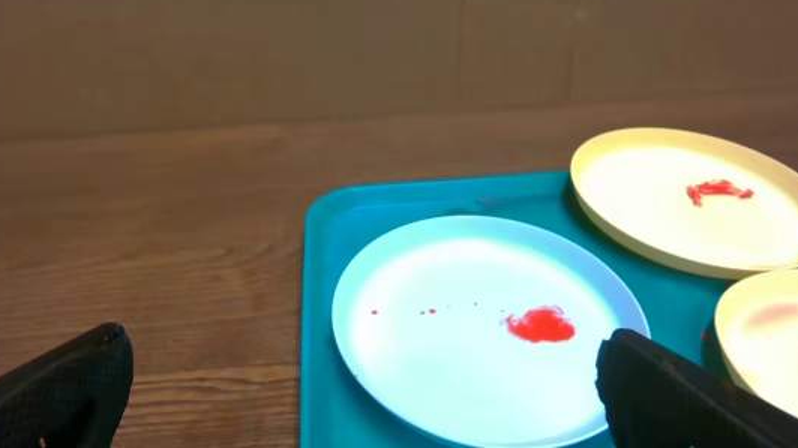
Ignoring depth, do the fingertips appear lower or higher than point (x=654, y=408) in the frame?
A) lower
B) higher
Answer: B)
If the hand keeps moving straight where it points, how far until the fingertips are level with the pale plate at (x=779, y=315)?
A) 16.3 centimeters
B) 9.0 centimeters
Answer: A)
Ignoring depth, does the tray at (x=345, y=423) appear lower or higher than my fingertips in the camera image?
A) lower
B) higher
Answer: A)
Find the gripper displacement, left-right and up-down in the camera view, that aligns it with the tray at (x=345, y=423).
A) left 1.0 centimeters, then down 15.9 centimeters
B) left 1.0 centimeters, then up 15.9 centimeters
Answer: A)
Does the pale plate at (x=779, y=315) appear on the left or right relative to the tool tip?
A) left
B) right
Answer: B)
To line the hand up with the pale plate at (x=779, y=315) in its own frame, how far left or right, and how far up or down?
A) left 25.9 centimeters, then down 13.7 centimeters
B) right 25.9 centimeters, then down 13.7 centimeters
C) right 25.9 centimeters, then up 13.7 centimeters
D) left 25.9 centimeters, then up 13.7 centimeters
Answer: B)
